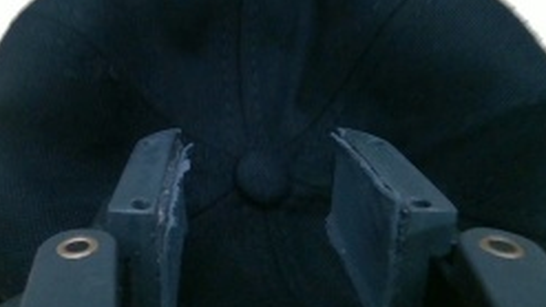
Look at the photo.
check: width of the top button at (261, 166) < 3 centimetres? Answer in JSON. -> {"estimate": true}
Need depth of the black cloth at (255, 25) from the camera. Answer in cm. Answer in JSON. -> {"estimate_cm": 13.1}
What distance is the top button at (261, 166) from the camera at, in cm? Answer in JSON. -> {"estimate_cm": 14.1}
